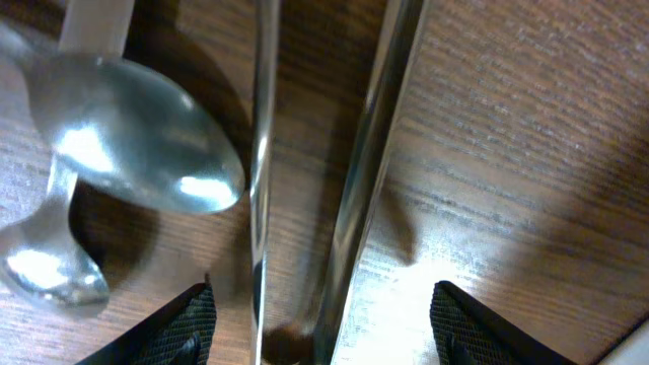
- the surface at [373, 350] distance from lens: 11.7 centimetres
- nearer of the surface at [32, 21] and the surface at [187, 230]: the surface at [32, 21]
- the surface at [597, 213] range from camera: 10.3 centimetres
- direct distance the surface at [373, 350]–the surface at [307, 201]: 6.5 centimetres
